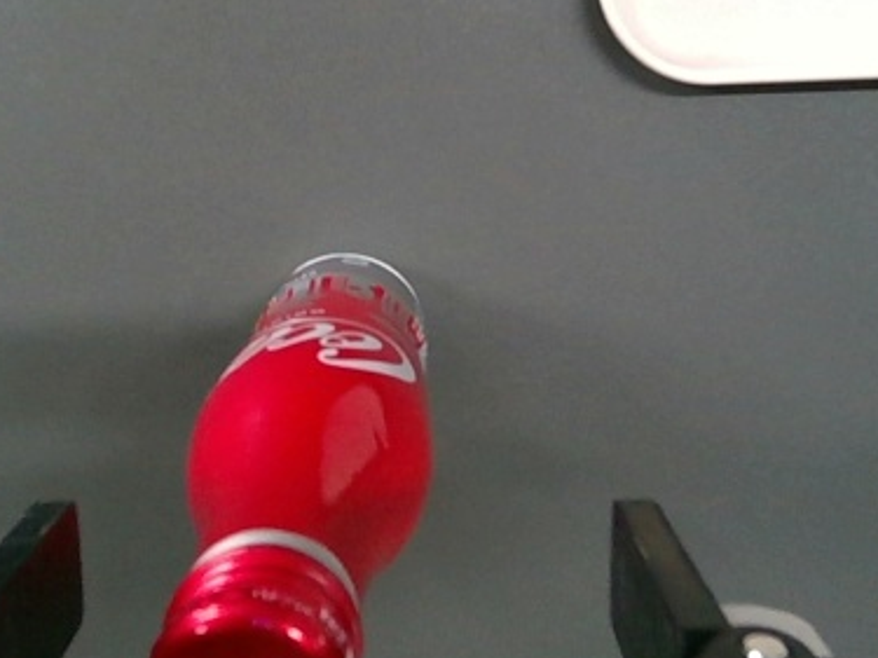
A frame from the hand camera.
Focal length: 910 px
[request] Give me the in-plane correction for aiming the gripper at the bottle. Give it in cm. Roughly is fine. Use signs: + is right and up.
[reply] (+0, +1)
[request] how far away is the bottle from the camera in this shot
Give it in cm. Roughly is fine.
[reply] 16
